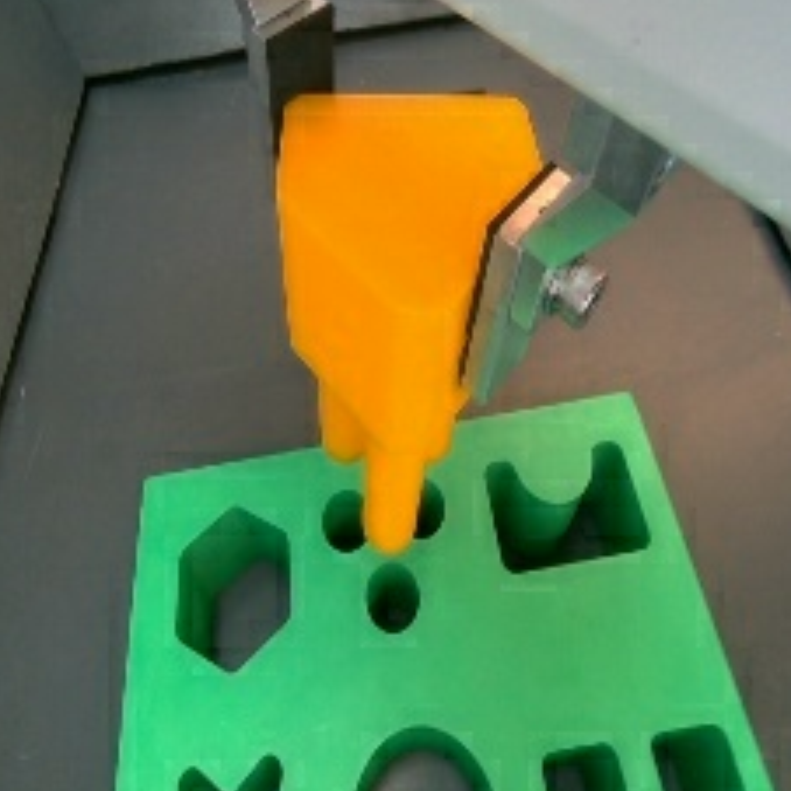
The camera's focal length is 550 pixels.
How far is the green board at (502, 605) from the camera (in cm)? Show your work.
True size: about 22.9 cm
Opposite edges: (134, 605), (705, 605)
Size in the image = 705 - 134 = 571 px
Distance from the camera = focal length * true size / size in the image = 550 * 22.9 / 571 = 22.1 cm
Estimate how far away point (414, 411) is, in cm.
13.9
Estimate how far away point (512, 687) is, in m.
0.204
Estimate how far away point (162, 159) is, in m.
0.434
